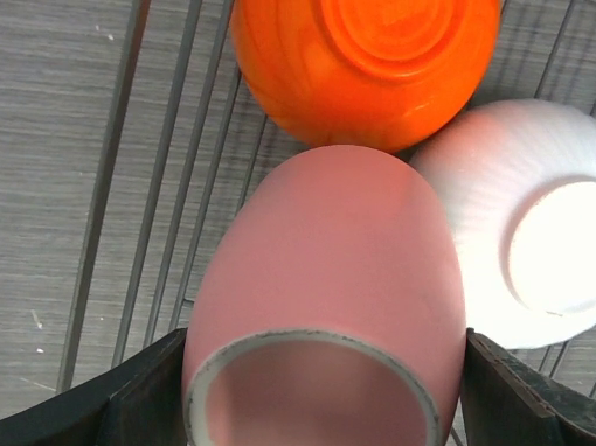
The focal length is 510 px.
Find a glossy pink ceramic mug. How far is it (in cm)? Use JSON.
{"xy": [325, 335], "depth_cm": 10.2}
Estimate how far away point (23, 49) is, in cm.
22.5
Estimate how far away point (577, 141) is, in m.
0.190
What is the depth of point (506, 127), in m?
0.200
